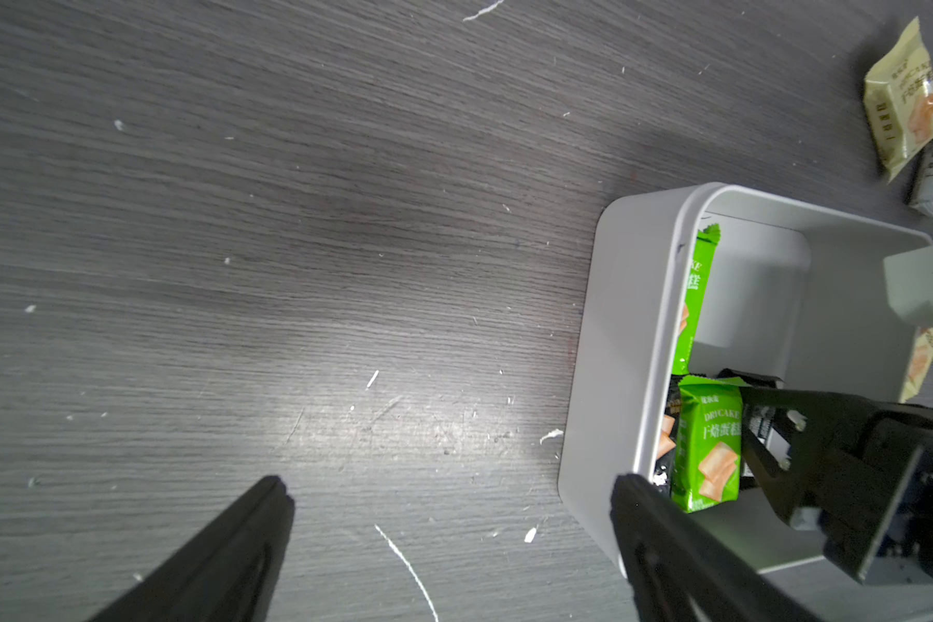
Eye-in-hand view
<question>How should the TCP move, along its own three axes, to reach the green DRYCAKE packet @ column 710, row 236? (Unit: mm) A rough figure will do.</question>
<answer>right by 142 millimeters, then up by 35 millimeters, then forward by 114 millimeters</answer>
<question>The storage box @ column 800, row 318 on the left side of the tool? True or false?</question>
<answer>false</answer>
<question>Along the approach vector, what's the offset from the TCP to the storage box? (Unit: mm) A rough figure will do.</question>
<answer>154 millimeters</answer>
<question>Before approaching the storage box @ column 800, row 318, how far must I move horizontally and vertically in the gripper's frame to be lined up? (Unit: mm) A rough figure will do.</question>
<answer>right by 258 millimeters, then down by 33 millimeters</answer>
